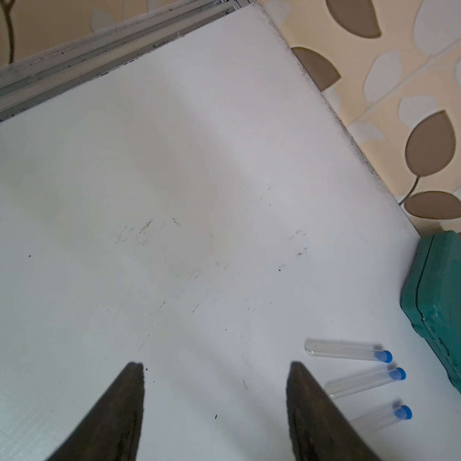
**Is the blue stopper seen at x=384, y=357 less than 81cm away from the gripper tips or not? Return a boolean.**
true

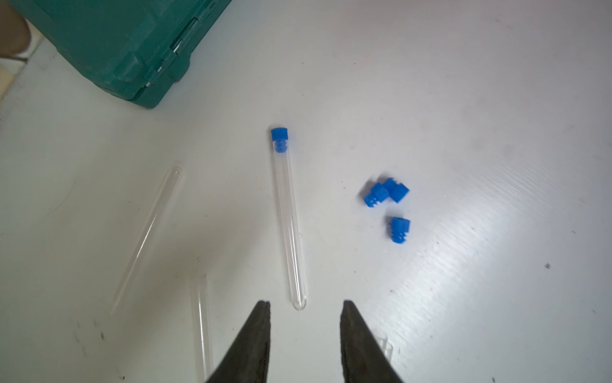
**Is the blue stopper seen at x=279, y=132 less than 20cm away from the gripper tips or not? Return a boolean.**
true

